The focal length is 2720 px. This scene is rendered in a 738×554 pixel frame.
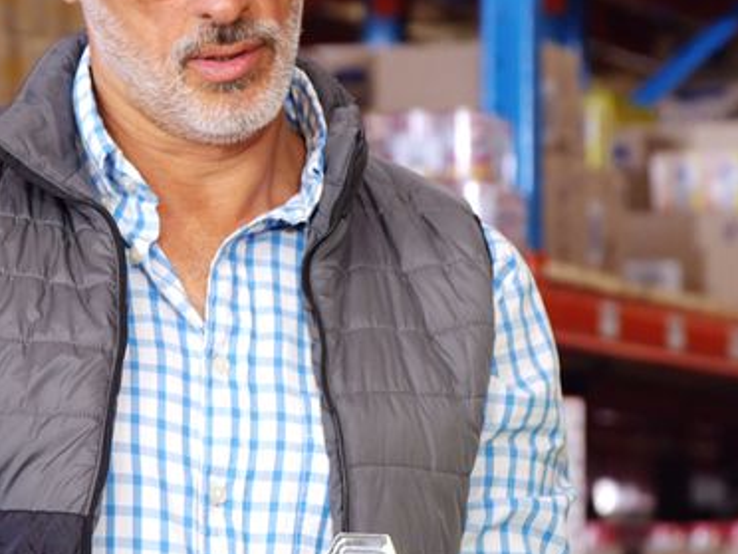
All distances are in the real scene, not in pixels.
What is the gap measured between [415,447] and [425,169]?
3392 millimetres

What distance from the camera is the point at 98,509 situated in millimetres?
2286

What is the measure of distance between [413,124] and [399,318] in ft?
10.7

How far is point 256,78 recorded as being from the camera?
2.43 meters

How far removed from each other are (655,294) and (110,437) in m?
4.26

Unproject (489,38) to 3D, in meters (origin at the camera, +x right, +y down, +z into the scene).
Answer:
(0.26, -0.52, 5.94)

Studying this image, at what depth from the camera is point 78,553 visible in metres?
2.26

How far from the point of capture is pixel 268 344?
8.02 feet

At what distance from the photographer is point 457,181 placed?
570cm

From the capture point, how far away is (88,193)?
2.38 meters

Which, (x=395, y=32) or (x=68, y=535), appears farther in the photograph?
(x=395, y=32)

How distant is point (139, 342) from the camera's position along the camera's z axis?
2406mm

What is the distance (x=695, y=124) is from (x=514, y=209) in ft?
6.30

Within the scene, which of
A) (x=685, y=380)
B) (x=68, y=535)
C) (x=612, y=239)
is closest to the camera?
(x=68, y=535)

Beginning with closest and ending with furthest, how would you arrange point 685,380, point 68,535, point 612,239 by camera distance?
point 68,535 → point 612,239 → point 685,380

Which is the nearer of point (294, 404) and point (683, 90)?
point (294, 404)

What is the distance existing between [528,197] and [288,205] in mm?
3505

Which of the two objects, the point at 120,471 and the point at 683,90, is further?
the point at 683,90

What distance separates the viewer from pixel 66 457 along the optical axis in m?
2.27

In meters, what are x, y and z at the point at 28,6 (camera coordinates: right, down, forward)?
(-0.61, -0.48, 4.89)

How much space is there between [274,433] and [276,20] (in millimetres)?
372

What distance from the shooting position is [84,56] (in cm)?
258

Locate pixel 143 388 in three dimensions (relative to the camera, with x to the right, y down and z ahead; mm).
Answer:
(-197, 97, 2389)
